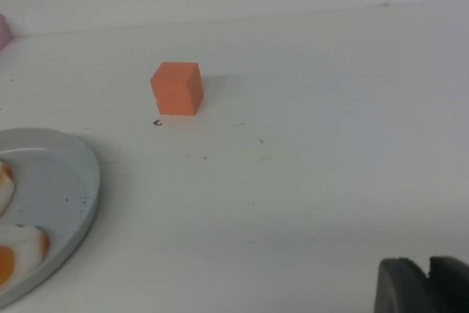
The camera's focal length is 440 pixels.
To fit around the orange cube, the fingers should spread 4.9cm.
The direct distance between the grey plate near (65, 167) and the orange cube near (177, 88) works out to 11.6cm.
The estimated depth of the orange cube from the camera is 39.1cm.
